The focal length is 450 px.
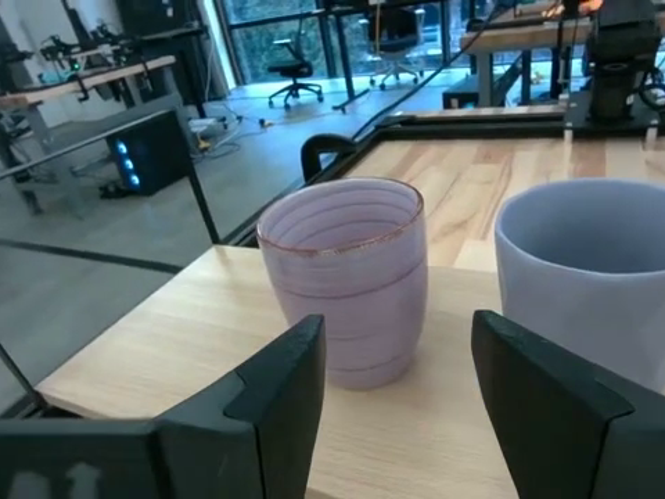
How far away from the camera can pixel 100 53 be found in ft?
11.41

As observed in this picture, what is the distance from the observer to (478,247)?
45.6 cm

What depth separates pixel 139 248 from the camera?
265.1 centimetres

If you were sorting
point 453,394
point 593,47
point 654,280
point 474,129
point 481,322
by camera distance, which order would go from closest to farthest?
point 481,322 < point 654,280 < point 453,394 < point 593,47 < point 474,129

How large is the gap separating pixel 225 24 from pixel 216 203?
3.10 meters

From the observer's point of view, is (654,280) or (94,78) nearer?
(654,280)

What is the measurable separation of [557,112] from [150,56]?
3.87 m

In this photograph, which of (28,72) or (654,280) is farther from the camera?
(28,72)

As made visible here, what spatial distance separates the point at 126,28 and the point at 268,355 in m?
4.43

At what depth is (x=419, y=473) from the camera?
0.706ft

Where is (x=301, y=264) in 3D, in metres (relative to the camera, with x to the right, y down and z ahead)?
(-0.014, 0.007, 0.207)

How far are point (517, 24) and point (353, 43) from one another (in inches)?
127.43

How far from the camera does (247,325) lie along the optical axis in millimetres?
344

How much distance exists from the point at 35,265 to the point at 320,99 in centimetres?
337.0

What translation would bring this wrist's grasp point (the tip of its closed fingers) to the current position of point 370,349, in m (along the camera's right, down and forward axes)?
(0.005, 0.033, 0.127)

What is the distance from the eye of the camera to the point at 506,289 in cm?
19.9

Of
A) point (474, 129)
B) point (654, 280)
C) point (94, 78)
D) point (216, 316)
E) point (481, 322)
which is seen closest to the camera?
point (481, 322)

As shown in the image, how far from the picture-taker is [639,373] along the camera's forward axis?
18.2cm

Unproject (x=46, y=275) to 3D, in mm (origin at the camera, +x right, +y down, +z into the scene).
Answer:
(-1579, 142, 2542)

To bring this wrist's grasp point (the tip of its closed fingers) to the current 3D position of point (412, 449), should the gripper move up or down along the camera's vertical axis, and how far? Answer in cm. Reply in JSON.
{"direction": "down", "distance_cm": 8.3}

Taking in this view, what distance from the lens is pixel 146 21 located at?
3842 millimetres

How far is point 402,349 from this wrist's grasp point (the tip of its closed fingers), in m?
0.15

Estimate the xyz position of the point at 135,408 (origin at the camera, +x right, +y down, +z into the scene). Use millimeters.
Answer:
(-126, 102, 291)

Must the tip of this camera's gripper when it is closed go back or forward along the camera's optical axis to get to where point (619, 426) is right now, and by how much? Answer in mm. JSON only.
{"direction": "back", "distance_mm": 55}

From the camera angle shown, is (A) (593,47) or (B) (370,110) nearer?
(A) (593,47)

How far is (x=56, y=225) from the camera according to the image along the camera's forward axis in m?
3.19

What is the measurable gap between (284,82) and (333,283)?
565.5 centimetres
